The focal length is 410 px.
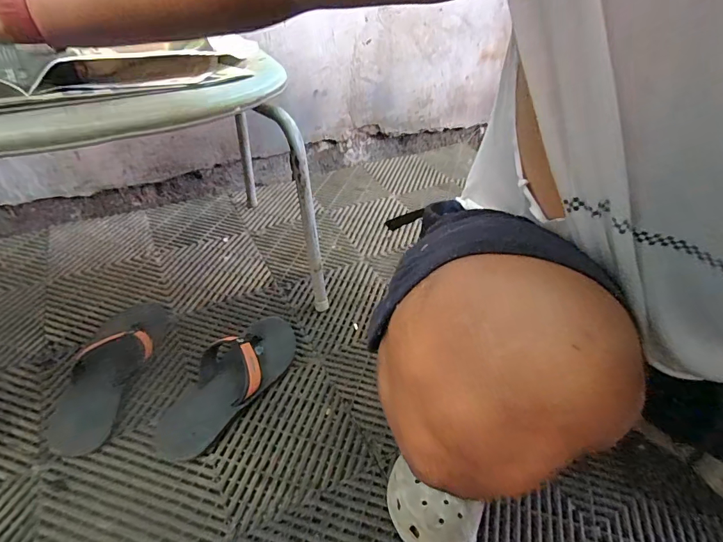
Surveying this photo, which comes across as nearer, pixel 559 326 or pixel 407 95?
pixel 559 326

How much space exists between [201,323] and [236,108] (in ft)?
1.439

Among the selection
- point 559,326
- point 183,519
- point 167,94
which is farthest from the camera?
point 183,519

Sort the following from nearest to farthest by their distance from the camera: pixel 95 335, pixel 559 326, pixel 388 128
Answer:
pixel 559 326 < pixel 95 335 < pixel 388 128

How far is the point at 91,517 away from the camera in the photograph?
0.506 m

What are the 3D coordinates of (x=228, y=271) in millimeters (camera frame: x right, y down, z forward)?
(-282, 2, 862)

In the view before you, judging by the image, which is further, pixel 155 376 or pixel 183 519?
pixel 155 376

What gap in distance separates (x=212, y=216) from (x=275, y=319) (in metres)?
0.412

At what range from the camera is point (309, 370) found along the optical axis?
0.689 metres

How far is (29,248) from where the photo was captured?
87.6 cm

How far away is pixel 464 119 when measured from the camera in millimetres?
1537

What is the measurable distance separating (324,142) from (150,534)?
3.660 feet

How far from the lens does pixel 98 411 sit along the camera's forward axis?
594 mm

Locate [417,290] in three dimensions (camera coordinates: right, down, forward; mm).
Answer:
(31, 11, 227)

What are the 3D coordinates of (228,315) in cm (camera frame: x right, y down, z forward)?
(-25.3, 8.4, 77.5)

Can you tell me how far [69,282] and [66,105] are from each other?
55.1 cm

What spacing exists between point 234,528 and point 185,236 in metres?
0.646

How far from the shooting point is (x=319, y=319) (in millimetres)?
778

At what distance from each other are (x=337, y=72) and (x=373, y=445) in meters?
1.074

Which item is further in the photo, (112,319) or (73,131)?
(112,319)

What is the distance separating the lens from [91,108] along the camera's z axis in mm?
399

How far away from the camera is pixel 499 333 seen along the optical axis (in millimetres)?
182

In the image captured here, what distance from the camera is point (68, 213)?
106.6 centimetres
